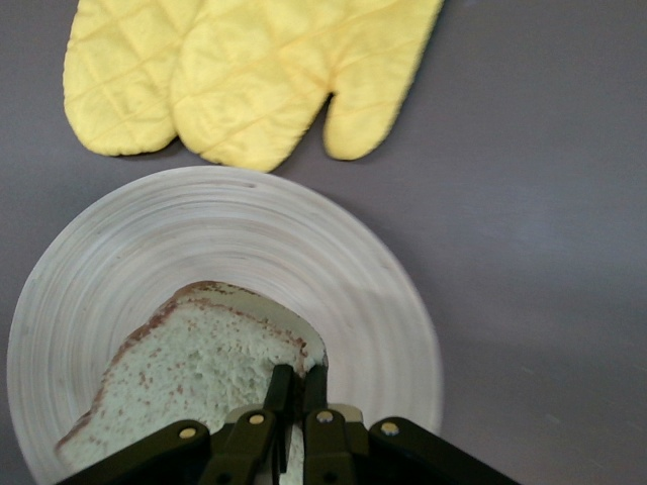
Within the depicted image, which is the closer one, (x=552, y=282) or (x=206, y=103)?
(x=206, y=103)

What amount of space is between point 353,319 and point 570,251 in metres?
0.170

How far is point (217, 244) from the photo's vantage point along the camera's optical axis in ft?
0.905

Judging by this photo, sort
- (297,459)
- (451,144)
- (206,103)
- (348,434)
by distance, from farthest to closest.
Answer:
1. (451,144)
2. (206,103)
3. (297,459)
4. (348,434)

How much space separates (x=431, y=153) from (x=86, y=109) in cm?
25.4

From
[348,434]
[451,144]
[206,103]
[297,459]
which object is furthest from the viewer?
[451,144]

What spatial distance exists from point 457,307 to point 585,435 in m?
0.139

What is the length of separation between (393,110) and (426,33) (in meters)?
0.057

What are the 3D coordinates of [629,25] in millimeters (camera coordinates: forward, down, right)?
(275, -155, 214)

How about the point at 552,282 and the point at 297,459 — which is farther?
the point at 552,282

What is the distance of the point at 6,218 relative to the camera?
0.312 meters

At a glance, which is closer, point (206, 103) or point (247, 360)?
point (247, 360)

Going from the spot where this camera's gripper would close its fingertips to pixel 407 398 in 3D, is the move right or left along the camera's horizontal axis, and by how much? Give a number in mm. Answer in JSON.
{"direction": "right", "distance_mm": 68}

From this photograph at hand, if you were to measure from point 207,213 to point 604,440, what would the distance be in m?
0.340

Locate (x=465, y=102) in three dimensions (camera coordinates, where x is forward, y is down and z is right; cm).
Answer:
(28.6, -10.4, 10.2)

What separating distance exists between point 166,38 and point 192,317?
0.224 meters

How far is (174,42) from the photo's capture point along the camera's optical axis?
281 mm

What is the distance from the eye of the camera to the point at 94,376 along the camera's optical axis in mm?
293

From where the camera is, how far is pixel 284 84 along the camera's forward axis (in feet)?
0.895

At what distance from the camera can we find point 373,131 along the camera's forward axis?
274 mm

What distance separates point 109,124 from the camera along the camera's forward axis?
28.1 cm

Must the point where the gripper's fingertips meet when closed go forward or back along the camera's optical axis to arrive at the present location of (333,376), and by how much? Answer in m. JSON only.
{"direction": "forward", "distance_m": 0.124}

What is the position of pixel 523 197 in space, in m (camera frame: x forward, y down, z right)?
(0.288, -0.034, 0.146)

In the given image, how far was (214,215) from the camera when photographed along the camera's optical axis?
0.884 ft

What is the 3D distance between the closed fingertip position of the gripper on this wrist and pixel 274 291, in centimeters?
12.4

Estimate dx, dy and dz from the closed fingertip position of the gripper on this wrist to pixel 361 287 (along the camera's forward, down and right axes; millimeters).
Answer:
(101, -30, 35)

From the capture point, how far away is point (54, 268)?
275 millimetres
